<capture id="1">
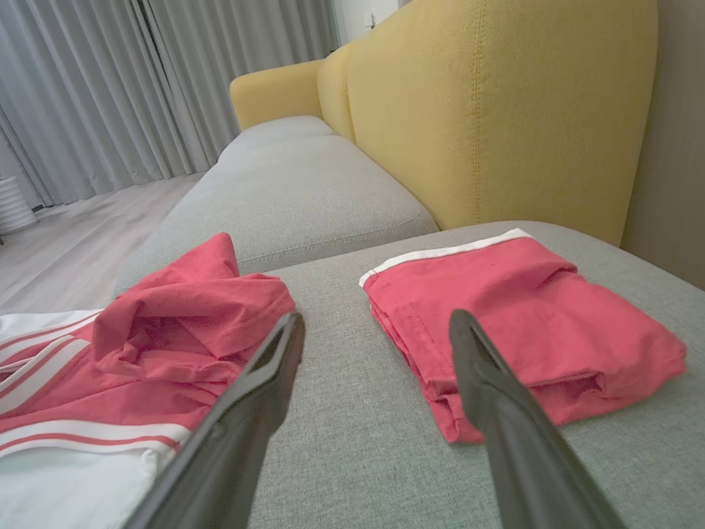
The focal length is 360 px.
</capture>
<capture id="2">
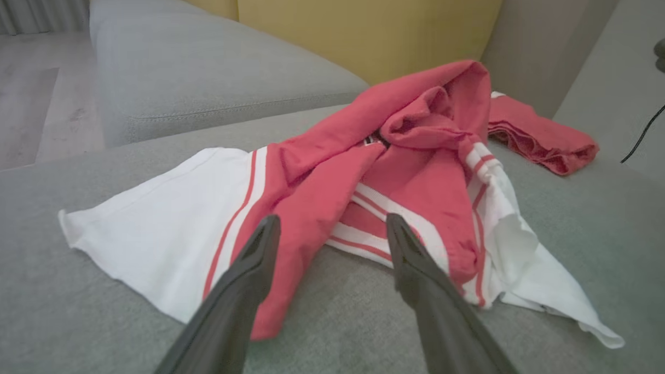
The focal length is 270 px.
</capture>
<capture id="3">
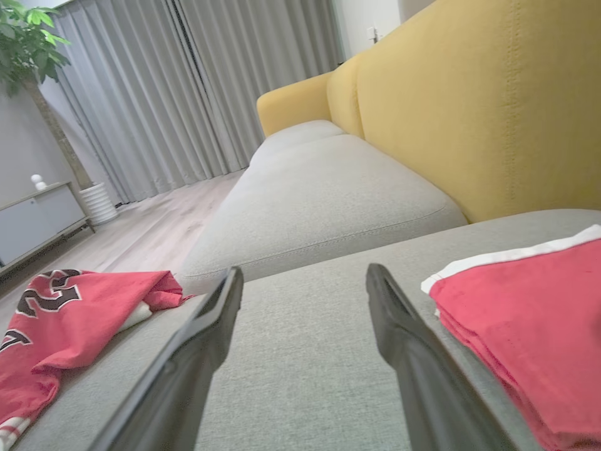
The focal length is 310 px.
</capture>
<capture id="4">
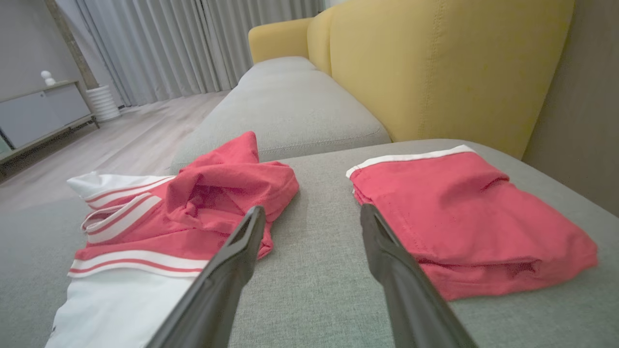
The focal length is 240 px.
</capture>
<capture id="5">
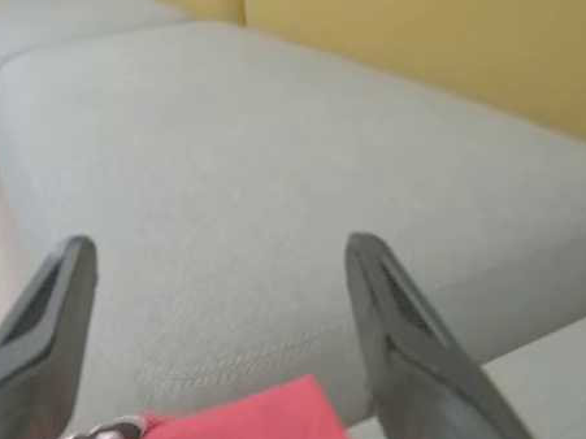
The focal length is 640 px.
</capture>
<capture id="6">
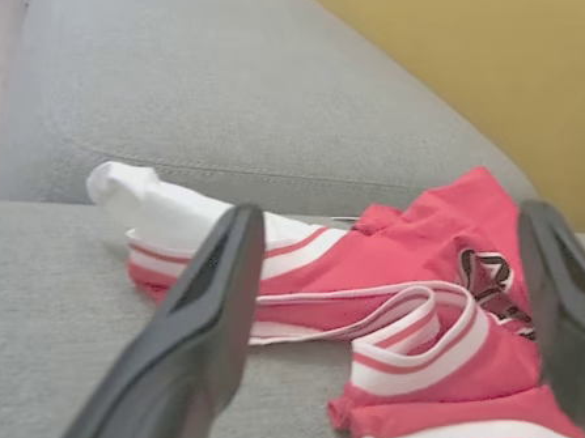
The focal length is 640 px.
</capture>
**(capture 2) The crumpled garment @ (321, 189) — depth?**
0.17 meters

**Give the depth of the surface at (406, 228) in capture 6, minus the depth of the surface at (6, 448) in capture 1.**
0.16 meters

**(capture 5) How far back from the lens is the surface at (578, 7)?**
0.71 meters

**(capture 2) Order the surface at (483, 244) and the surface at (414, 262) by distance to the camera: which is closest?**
the surface at (414, 262)

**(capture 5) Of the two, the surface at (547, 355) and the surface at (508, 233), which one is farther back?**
the surface at (508, 233)

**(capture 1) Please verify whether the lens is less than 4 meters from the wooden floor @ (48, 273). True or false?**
true

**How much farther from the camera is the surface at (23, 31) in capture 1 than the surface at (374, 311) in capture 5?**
2.78 meters

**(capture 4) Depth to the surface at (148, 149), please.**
1.68 meters

